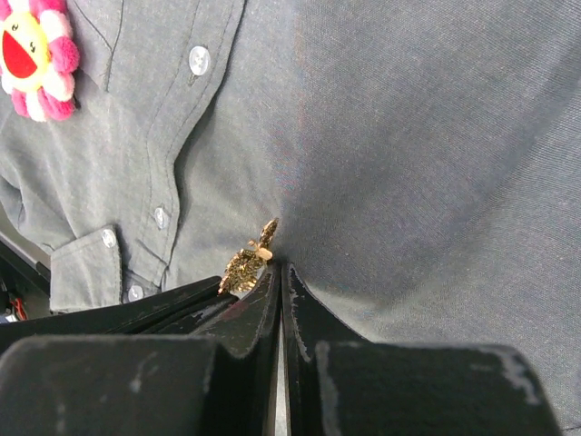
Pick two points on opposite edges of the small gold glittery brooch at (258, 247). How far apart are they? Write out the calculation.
True span ≈ 3.6 cm
Endpoints: (229, 293), (277, 218)
Span in pixels = sqrt((277 - 229)^2 + (293 - 218)^2) = 89 px
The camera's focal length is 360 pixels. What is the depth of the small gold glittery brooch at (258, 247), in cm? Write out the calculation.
Depth = focal length * true span / span in pixels = 360 * 3.6 / 89 = 14.6 cm
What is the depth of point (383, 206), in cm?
12.8
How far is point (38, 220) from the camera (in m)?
0.246
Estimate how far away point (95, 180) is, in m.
0.217
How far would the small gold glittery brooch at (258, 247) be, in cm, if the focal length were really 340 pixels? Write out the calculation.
Depth = focal length * true span / span in pixels = 340 * 3.6 / 89 = 13.8 cm
